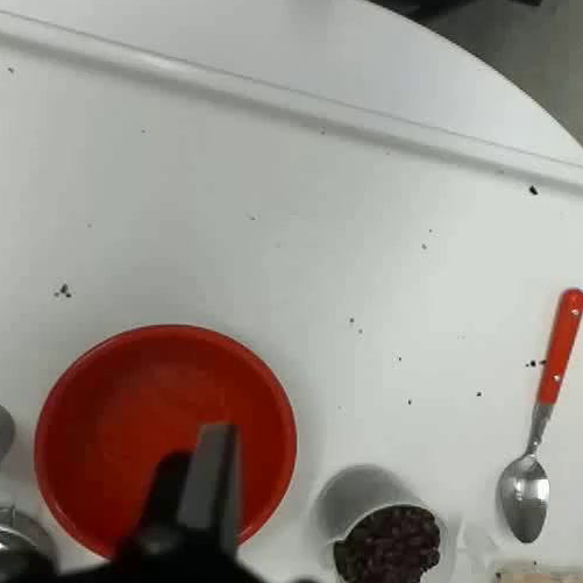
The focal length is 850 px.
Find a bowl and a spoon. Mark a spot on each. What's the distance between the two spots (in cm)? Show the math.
Bowl: pixel (156, 406), depth ≈ 57.7 cm
Spoon: pixel (540, 418), depth ≈ 64.1 cm
Offset across the image ≈ 27.7 cm
Depth offset = 64.1 − 57.7 = 6.4 cm
Distance = √(offset across the image² + depth offset²) = √(27.7² + 6.4²) = 28.4 cm
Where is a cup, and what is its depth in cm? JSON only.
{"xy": [368, 498], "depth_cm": 61.6}
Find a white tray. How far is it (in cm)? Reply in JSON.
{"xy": [262, 230], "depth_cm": 56.9}
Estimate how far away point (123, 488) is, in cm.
58.4
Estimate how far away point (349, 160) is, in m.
0.567
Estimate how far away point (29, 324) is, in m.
0.554
